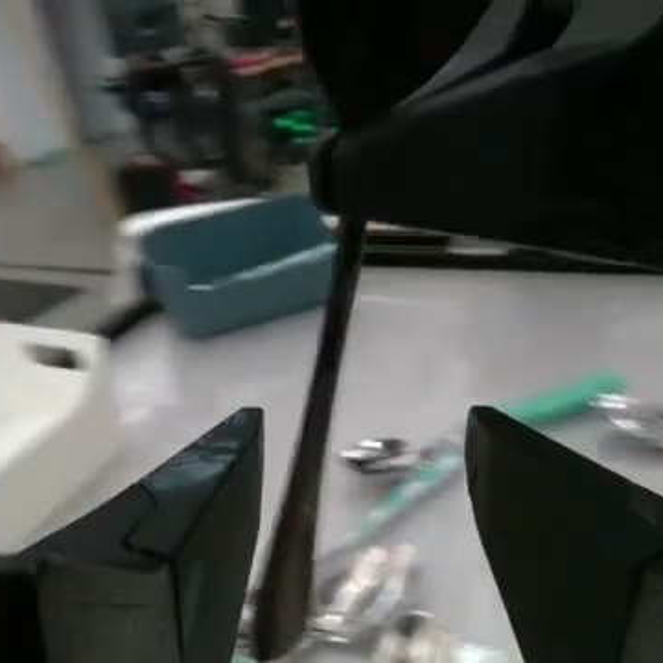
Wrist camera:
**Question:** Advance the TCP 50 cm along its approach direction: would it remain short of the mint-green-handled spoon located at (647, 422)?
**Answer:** no

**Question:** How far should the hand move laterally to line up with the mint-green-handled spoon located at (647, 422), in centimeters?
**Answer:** 18.7 cm to the right or so.

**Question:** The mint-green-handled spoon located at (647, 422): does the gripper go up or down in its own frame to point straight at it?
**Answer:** Shift down.

